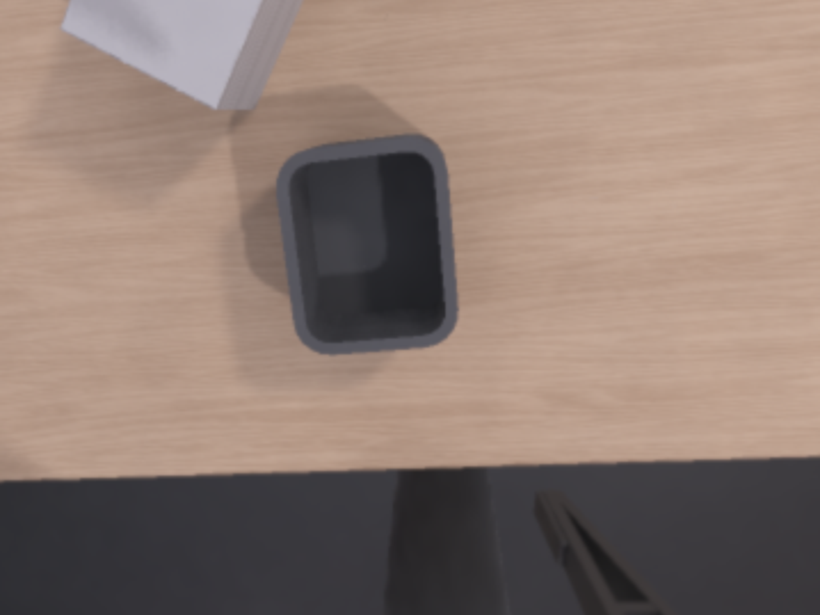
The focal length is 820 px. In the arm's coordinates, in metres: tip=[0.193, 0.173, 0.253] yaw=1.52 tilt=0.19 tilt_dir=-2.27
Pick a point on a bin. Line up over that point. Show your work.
Bin: pixel (368, 245)
Where the gripper would land: (369, 243)
Offset right in the image ≈ 0.000 m
Offset up in the image ≈ -0.002 m
Image right, in the arm's axes = (cos(yaw), sin(yaw)) = (cos(1.52), sin(1.52)) = (0.051, 0.999)
Image up, in the arm's axes = (-sin(yaw), cos(yaw)) = (-0.999, 0.051)
Move = offset right · image right + offset up · image up = 0.000 · (0.051, 0.999) + (-0.002) · (-0.999, 0.051) = (0.002, 0.000) m
Goal = tip + move = (0.193, 0.173) + (0.002, 0.000) = (0.195, 0.173) m
Distance to move = √(0.002² + 0.000²) = 0.002 m
Lined up already (within 0.02 m)? 0.002 < 0.02, so yes
